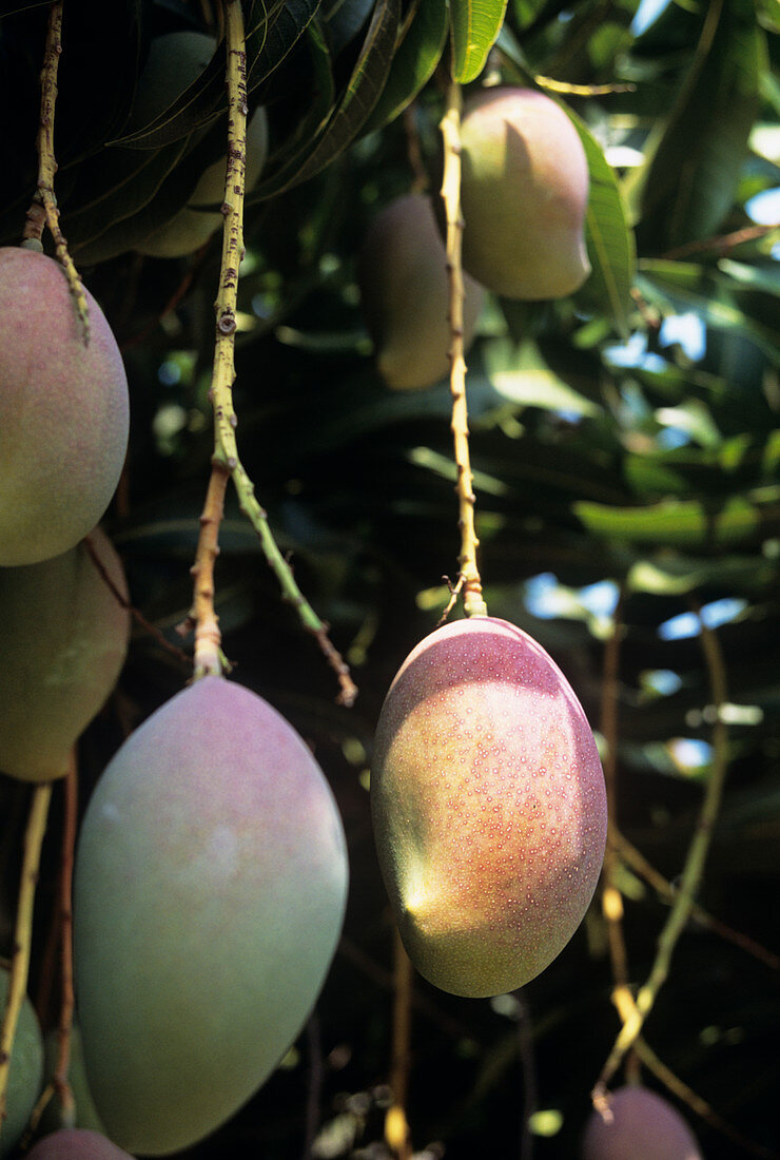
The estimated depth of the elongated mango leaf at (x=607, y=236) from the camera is 72 cm.
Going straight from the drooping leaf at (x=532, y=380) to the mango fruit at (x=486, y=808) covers 49 cm.
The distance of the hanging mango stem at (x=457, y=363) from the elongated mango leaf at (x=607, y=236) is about 19 cm.
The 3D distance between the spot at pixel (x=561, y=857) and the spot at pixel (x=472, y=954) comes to 4 cm.
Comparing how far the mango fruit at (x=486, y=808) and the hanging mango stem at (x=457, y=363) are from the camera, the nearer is the mango fruit.
